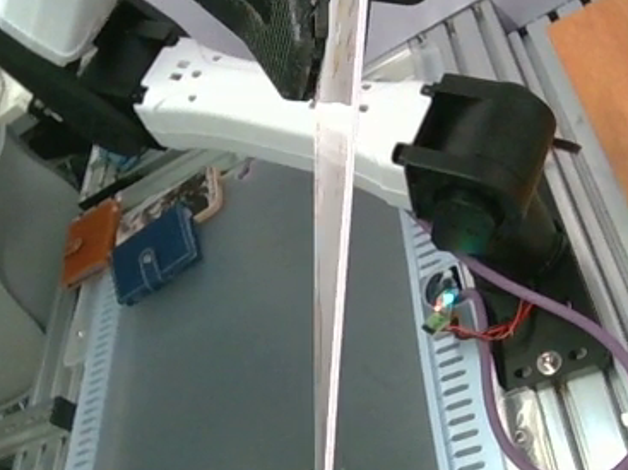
Q1. The surface at (36, 50) is how far from the surface at (88, 120)?
(A) 0.113 meters (B) 0.055 meters
A1. B

Q2. Tell me the distance from the camera to the surface at (195, 467).
(A) 0.131 meters (B) 0.540 meters (C) 0.266 meters (D) 0.064 meters
A2. B

Q3. Estimate the distance that separates the surface at (207, 26) and the surface at (432, 127).
(A) 0.195 meters (B) 0.378 meters
A3. B

Q4. What's the length of the vector from the surface at (219, 400) to the surface at (195, 467)?
(A) 0.085 meters (B) 0.058 meters
A4. B

Q5. So which is further, the surface at (88, 120) or the surface at (219, 400)?
(A) the surface at (88, 120) (B) the surface at (219, 400)
A5. B

Q6. Is the surface at (36, 50) farther from the camera than the surface at (207, 26), or is it the other way around?
(A) the surface at (36, 50) (B) the surface at (207, 26)
A6. B

Q7. Depth estimate for the surface at (214, 159), please.
(A) 0.458 meters (B) 0.268 meters (C) 0.157 meters (D) 0.784 meters
A7. D

Q8. Tell me if the surface at (432, 127) is nearer to the camera than 0.16 meters.
(A) Yes (B) No
A8. B

